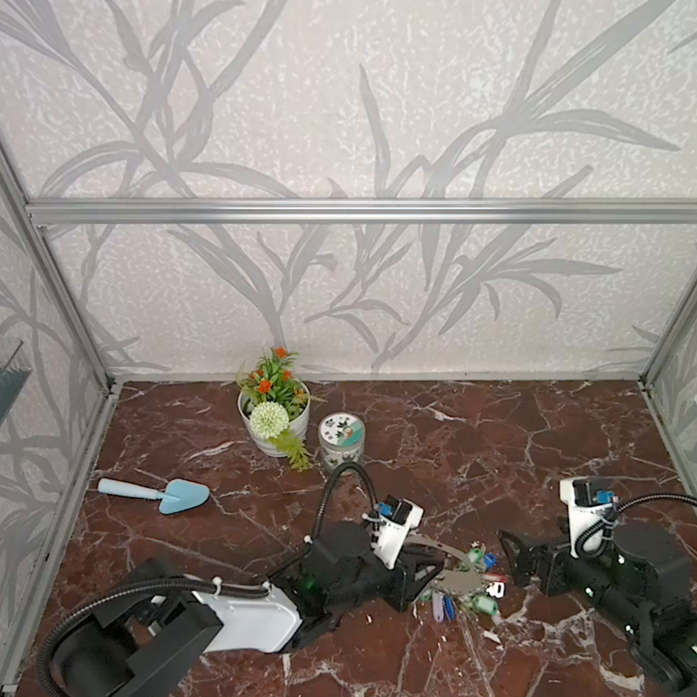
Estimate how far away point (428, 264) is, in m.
1.081
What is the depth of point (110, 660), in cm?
48.4
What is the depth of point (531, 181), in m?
0.964
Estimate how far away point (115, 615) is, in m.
0.483
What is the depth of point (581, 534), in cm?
65.8
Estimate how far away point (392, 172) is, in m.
0.949
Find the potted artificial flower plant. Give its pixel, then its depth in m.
(272, 403), 0.989 m
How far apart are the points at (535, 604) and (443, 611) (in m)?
0.152
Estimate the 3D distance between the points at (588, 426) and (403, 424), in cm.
37.7
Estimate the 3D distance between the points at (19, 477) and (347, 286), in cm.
68.1
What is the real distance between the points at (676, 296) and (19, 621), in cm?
134.0
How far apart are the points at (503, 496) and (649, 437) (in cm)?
34.8
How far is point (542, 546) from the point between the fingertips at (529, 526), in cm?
9.8
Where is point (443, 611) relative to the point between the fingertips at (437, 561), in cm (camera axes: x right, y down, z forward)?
1.6, 8.8, 4.5
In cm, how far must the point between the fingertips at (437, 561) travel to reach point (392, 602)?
10.5
